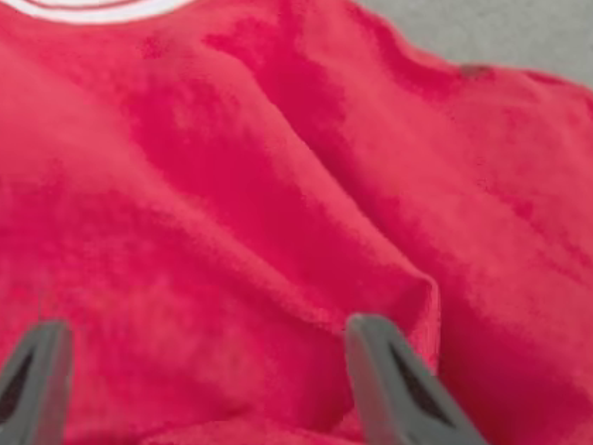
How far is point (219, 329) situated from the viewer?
194 millimetres

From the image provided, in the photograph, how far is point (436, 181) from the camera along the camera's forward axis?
0.21 metres

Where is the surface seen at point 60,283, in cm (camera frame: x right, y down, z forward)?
(-6.7, 1.7, 19.0)

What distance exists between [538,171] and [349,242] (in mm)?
62

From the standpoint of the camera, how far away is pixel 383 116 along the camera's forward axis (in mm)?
225

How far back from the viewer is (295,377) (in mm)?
191

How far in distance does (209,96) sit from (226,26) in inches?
1.21

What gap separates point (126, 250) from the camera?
0.642 feet

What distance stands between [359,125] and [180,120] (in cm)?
5.6

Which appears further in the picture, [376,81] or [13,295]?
[376,81]

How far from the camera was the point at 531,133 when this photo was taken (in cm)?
22.1

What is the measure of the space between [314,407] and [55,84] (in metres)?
0.13

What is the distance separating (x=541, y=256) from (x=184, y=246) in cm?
10.0

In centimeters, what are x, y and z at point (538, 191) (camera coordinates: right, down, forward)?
(7.0, -0.9, 21.2)

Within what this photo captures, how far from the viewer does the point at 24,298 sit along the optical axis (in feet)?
0.61

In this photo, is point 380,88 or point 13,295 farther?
point 380,88

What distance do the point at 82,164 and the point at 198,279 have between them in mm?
47

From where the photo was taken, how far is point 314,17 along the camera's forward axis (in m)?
0.24

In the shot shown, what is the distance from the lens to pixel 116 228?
0.642ft

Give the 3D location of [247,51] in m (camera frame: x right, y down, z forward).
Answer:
(-0.017, -0.057, 0.235)
